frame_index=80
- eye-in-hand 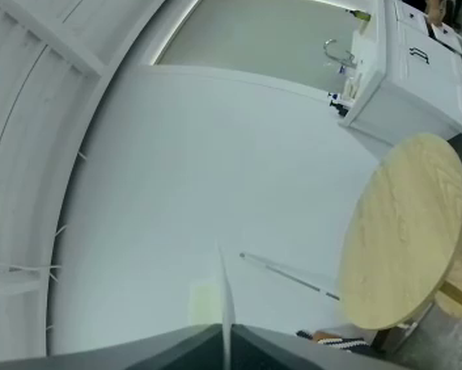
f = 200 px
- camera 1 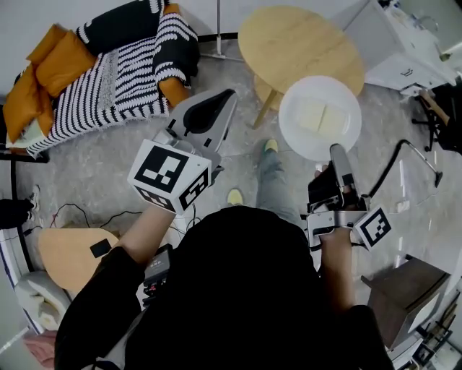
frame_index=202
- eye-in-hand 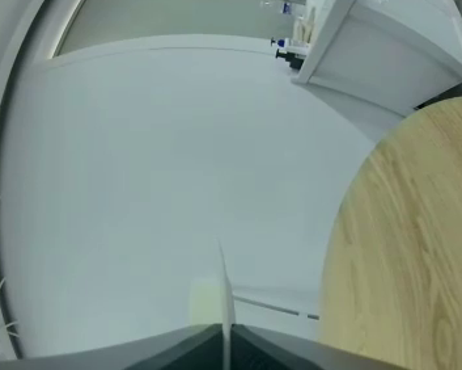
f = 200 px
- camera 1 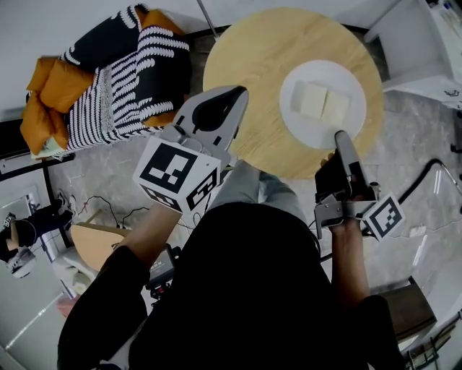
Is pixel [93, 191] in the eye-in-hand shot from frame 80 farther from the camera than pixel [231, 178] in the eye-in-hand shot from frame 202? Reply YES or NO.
YES.
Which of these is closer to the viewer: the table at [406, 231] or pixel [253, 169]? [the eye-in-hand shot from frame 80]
The table at [406, 231].
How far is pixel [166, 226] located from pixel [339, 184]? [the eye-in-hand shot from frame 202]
Around 80.5 centimeters.
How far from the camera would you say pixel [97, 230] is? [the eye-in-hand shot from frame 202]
Around 87.7 centimeters.
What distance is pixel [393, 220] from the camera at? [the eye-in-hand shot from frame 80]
Around 45.4 centimeters.
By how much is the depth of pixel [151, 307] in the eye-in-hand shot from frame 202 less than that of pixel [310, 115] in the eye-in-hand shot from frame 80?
43.7 centimeters.
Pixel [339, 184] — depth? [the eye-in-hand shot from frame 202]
Around 83.7 centimeters.
